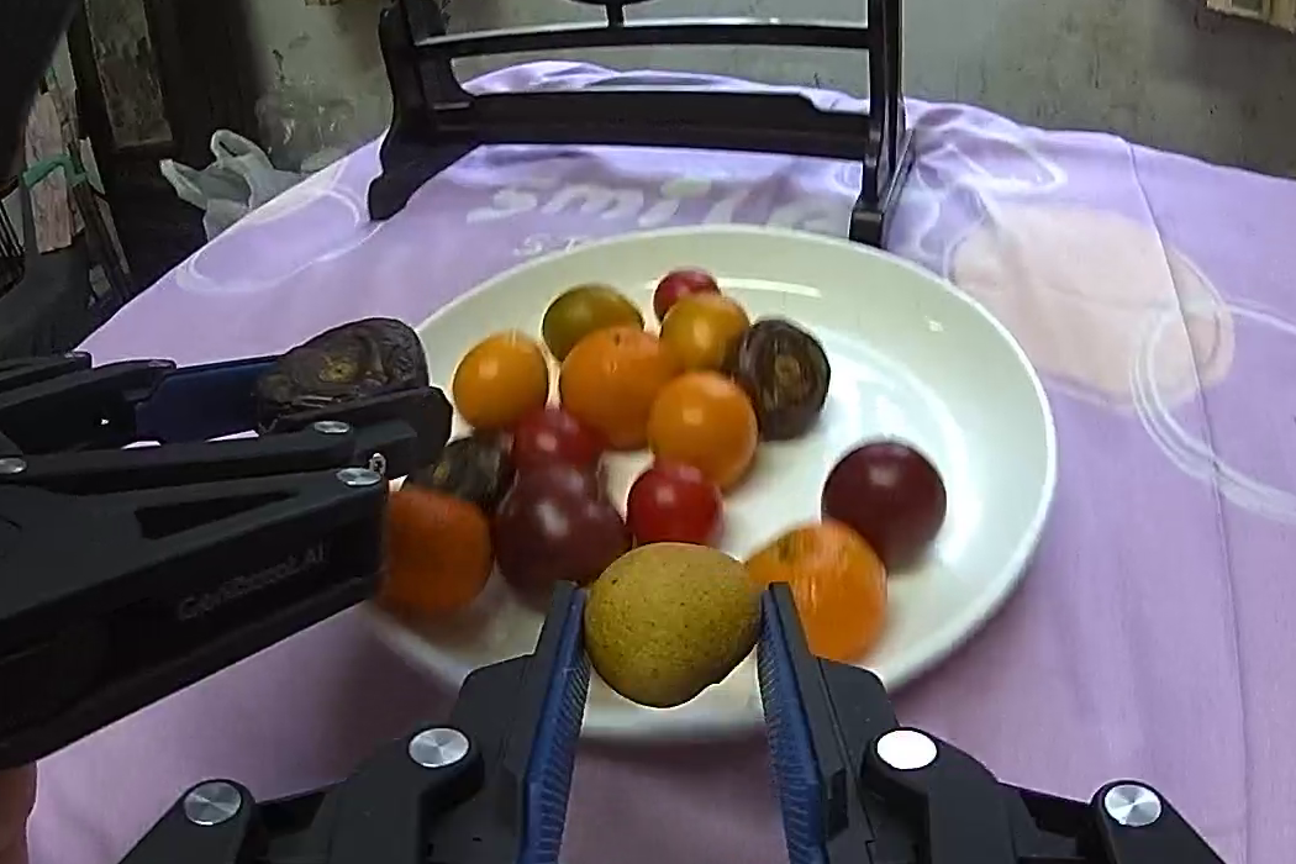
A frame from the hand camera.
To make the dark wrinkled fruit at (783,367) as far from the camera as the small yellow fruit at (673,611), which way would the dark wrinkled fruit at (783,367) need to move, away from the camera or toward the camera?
toward the camera

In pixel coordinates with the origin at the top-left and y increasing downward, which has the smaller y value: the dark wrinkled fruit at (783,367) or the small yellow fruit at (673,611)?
the dark wrinkled fruit

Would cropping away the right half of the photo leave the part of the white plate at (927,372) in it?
no

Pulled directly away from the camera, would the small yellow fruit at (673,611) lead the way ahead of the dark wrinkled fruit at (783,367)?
no

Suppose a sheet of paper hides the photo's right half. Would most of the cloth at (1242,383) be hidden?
yes

